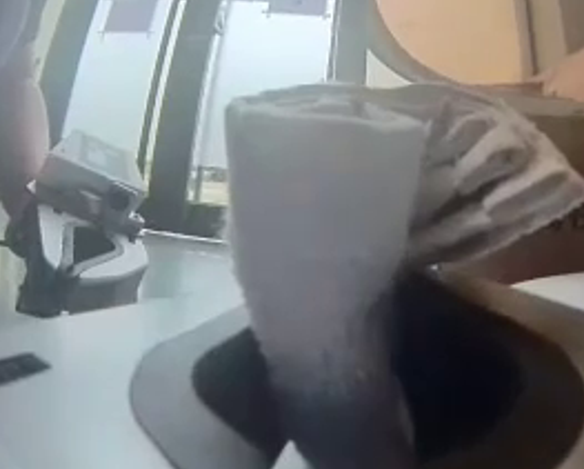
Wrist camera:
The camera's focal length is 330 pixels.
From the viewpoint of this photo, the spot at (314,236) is 3.0 inches away.
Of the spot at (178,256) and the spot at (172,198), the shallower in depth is the spot at (178,256).
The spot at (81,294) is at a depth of 7.8 inches.
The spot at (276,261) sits 3.2 inches from the camera.
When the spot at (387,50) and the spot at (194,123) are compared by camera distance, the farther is the spot at (194,123).
